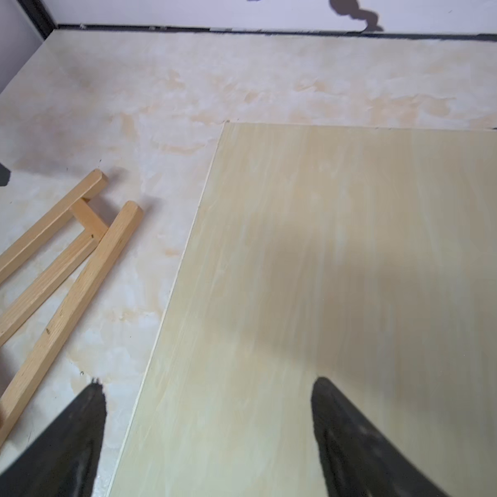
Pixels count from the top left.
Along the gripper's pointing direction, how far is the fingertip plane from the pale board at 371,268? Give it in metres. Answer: 0.146 m
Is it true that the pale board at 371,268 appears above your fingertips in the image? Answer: yes
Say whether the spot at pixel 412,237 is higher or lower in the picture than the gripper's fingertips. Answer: higher
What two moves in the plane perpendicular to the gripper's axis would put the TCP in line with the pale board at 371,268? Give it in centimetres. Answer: 14.1 cm to the right, 4.2 cm down
